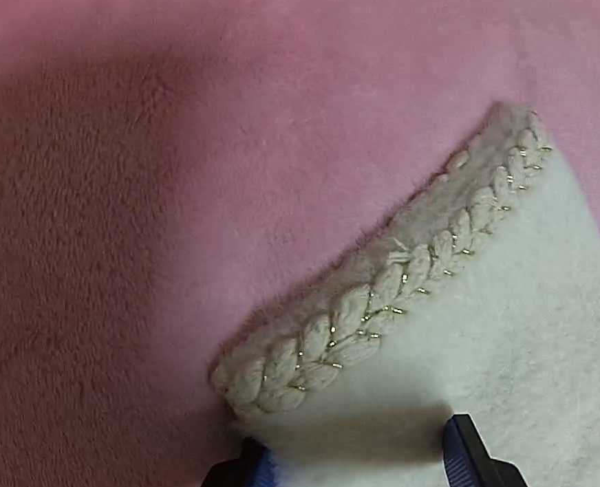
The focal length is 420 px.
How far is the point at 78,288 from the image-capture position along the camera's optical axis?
9.7 centimetres

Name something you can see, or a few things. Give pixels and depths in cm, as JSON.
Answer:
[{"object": "braided cuff", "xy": [381, 280], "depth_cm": 10.7}]

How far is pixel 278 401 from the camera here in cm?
9.6

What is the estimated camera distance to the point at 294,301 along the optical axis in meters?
0.106

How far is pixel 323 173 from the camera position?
4.38 inches

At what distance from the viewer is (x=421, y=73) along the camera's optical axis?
0.391 feet

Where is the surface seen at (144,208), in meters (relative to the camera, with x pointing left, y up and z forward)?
(0.039, 0.010, 0.102)

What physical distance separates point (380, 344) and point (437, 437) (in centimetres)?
3.2

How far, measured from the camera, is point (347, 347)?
0.330ft

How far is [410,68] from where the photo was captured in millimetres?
118

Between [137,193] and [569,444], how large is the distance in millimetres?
153

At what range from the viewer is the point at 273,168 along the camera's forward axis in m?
0.109

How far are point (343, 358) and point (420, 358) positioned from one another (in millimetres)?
21

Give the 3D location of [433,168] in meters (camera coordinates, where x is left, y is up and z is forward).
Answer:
(-0.037, 0.022, 0.117)

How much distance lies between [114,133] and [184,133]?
0.75 inches
